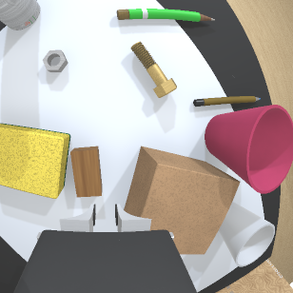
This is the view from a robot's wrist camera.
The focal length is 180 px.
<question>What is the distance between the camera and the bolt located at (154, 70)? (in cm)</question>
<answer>18.9 cm</answer>
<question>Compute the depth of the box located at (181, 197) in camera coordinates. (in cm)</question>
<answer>15.4 cm</answer>
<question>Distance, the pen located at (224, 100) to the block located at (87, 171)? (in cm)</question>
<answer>20.3 cm</answer>
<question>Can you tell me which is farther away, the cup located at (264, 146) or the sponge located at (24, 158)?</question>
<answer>the cup</answer>
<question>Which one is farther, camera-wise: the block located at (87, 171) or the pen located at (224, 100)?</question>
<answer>the pen</answer>
